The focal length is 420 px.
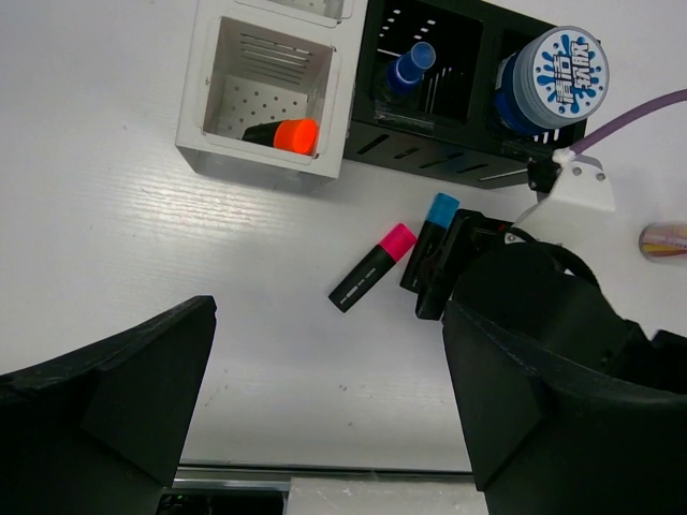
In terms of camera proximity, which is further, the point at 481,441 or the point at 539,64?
the point at 539,64

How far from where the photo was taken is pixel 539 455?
0.076 m

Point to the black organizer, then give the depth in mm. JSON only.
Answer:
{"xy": [429, 145], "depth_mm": 317}

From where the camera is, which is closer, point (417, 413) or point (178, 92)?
point (178, 92)

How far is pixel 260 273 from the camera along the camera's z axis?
404mm

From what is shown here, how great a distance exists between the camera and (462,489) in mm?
465

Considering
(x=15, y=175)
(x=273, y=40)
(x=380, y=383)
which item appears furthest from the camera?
(x=380, y=383)

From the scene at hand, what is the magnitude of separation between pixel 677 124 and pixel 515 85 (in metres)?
0.364

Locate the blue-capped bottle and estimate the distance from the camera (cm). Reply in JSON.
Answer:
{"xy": [411, 67], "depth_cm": 27.3}

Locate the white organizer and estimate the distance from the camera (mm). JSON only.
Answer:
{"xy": [204, 129], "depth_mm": 270}

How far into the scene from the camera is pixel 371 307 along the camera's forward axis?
0.432 meters

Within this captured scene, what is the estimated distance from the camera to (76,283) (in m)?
0.368

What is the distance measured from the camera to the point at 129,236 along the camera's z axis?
376 millimetres

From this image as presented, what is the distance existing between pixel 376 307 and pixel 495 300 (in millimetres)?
230

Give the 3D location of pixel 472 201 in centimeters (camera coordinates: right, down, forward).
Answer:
(13.8, -6.5, 45.1)

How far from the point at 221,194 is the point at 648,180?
495 millimetres

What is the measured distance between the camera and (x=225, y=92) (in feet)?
1.198

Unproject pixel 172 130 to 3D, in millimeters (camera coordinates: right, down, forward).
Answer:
(-155, -118, 379)

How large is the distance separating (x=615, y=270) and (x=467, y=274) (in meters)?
0.369

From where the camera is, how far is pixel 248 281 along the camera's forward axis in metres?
0.403

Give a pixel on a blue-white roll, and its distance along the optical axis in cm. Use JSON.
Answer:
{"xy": [558, 75], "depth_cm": 28.0}

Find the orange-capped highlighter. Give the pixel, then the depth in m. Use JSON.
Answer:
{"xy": [281, 134], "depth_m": 0.290}
